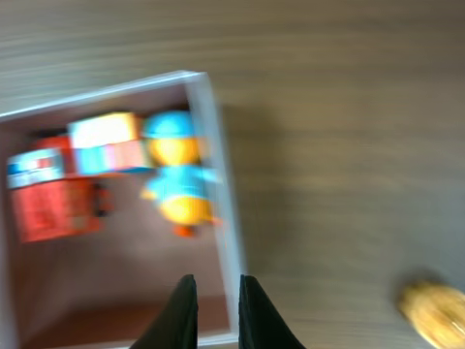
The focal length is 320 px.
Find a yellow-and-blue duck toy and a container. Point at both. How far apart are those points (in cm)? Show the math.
Yellow-and-blue duck toy: pixel (176, 188), depth ≈ 27.0 cm
Container: pixel (83, 285), depth ≈ 32.5 cm
Gap in the image plane ≈ 14.7 cm
Depth gap = 32.5 - 27.0 = 5.5 cm
Distance = √(gap in the image plane² + depth gap²) = √(14.7² + 5.5²) = 15.7 cm
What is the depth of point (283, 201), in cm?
30.3
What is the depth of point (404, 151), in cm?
29.0
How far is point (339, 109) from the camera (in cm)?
29.8
